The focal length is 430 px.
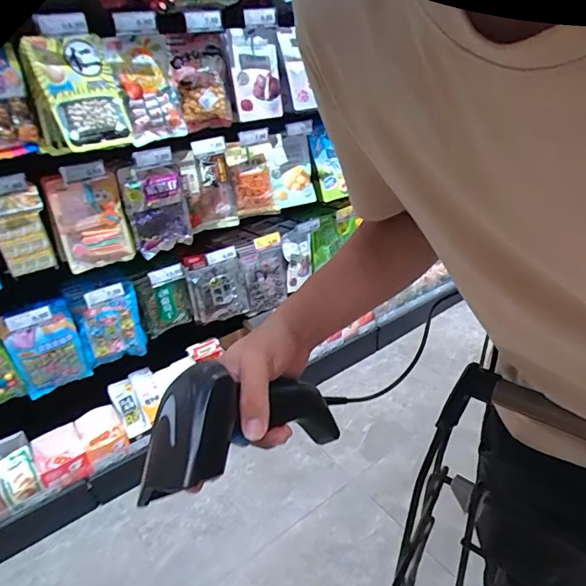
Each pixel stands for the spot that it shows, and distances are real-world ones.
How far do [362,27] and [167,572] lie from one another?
1.365m

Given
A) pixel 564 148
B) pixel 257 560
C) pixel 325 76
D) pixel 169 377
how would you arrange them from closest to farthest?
pixel 564 148, pixel 325 76, pixel 257 560, pixel 169 377

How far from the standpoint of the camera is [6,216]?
1.006 meters

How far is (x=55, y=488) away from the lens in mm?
1230

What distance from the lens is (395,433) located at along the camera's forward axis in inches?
59.98

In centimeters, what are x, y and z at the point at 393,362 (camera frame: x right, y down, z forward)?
(44.4, 30.8, 190.2)

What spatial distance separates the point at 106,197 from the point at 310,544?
111.8 centimetres

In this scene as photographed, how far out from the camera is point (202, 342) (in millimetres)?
1575

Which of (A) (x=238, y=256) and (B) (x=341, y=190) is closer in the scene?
(A) (x=238, y=256)

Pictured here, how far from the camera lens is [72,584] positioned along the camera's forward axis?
1.157 metres

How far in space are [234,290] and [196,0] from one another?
82.9cm

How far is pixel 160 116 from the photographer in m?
1.145

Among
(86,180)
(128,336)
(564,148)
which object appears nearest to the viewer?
(564,148)

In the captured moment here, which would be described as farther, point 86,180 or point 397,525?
point 397,525

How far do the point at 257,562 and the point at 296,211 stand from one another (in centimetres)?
120.7

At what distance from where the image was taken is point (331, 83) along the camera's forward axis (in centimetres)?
26.9

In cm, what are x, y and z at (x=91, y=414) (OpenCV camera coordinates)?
(-64.9, 39.2, 137.8)

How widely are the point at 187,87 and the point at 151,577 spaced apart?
4.392 feet

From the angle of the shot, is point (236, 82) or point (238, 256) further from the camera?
point (238, 256)

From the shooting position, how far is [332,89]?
0.893 ft

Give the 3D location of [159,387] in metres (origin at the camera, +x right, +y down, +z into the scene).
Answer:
(-0.454, 0.322, 1.461)

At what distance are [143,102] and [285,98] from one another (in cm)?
45.0

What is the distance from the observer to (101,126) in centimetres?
101.7
